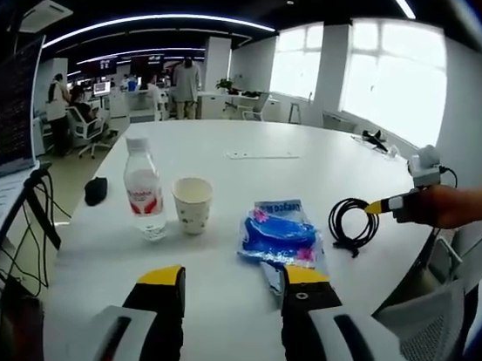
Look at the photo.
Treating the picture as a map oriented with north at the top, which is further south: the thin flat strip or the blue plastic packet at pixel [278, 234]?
The blue plastic packet.
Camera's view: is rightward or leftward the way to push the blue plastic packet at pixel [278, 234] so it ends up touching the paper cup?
Leftward.
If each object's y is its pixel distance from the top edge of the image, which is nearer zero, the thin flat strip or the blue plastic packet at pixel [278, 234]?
The thin flat strip.
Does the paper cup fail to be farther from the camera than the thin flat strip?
Yes.
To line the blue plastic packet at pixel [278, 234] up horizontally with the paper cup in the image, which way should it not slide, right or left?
Right.
